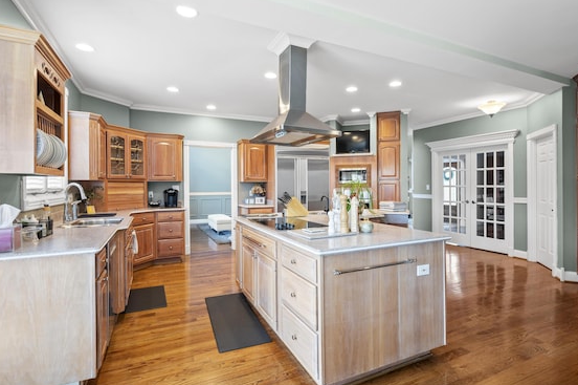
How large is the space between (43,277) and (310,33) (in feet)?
8.29

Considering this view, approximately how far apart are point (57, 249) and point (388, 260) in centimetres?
209

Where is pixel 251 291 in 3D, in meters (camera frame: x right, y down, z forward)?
(-0.37, 0.97, 3.06)

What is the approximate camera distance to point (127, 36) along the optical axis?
9.46 ft

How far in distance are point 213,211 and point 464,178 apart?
6817mm

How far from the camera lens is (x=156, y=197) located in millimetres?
5553

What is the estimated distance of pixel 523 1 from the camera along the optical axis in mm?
2222

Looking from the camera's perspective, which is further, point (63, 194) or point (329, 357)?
point (63, 194)

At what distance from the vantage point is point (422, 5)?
7.49 ft

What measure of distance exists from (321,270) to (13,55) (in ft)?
7.33

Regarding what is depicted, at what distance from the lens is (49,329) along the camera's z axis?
184cm

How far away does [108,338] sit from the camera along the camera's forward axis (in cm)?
239

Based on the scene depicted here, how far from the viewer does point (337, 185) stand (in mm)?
6004

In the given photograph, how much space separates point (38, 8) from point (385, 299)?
3.46m

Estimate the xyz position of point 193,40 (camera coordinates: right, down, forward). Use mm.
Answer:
(-935, -1486, 2967)

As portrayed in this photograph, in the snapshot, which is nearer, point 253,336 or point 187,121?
point 253,336

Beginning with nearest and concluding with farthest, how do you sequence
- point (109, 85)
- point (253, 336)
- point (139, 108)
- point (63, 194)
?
point (253, 336) < point (63, 194) < point (109, 85) < point (139, 108)

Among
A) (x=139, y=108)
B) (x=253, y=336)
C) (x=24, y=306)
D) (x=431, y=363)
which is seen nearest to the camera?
(x=24, y=306)

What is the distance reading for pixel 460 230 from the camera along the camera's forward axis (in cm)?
633

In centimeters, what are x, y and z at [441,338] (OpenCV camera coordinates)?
(111, 106, 225)

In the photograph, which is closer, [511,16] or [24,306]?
[24,306]

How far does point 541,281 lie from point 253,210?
4441mm

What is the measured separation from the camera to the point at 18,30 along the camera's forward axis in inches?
71.1
